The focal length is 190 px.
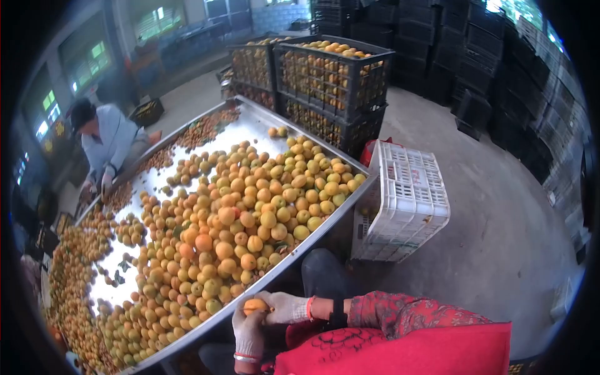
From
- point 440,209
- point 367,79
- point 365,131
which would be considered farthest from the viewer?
point 365,131

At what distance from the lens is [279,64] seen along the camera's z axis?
788 millimetres

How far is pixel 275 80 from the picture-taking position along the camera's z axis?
2.879 ft

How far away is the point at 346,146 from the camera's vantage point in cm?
85.2

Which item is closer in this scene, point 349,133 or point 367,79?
point 367,79

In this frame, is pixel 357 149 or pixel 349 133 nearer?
pixel 349 133

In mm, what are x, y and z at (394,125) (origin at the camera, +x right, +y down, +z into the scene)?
(890, -576, 1663)

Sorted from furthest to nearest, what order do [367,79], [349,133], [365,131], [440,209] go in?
1. [365,131]
2. [349,133]
3. [367,79]
4. [440,209]

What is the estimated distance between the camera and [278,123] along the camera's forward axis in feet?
3.102

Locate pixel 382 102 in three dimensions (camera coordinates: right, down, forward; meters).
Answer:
(0.406, -0.421, 0.861)

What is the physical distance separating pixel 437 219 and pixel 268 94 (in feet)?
3.418

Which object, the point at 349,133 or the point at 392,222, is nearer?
the point at 392,222

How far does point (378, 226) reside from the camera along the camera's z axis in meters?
0.617

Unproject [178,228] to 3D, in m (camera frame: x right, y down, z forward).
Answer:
(-0.454, 0.159, 0.577)

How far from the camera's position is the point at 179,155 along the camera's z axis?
0.869m

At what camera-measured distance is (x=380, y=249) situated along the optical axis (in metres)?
0.802

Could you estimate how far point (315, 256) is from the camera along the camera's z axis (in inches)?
20.39

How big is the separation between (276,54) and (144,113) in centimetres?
207.6

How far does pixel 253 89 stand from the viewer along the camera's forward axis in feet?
3.523

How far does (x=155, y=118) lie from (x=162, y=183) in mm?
1658

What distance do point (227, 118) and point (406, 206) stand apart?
3.383ft

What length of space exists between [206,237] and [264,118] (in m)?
0.735

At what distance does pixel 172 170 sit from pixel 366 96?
3.205 ft
